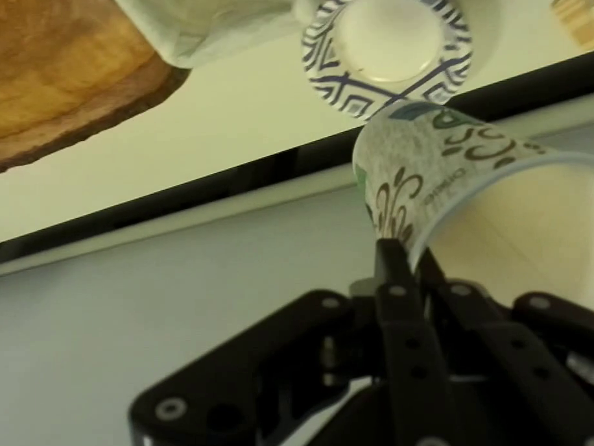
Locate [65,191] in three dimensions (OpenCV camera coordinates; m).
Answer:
(-0.384, -0.052, 0.804)

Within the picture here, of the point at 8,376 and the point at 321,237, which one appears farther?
the point at 8,376

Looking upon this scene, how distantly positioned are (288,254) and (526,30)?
0.37m

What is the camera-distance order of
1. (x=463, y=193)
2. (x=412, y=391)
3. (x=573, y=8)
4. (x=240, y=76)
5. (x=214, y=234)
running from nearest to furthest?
(x=412, y=391) < (x=463, y=193) < (x=573, y=8) < (x=240, y=76) < (x=214, y=234)

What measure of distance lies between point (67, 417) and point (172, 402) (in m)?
0.72

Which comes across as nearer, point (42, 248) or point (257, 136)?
point (257, 136)

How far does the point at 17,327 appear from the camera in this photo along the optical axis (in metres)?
0.94

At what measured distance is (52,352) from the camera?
0.81m

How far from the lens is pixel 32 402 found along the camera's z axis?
759 millimetres

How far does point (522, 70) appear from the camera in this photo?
0.45m

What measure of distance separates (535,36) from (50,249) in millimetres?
990

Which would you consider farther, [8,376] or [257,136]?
[8,376]

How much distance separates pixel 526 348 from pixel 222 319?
1.852 ft

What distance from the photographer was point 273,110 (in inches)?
21.93

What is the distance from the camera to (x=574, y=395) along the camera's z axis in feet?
0.26

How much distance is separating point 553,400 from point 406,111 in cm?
14.8

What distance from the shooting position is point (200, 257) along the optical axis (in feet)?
2.45

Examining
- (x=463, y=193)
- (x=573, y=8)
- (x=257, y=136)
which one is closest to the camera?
(x=463, y=193)

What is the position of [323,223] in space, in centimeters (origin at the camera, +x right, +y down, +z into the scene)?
(3.6, 0.0, 63.0)

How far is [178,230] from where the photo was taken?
83.1 cm

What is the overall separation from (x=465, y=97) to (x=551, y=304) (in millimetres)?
440

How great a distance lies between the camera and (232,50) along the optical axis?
0.44 m

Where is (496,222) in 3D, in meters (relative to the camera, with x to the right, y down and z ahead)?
(0.091, 0.000, 0.215)
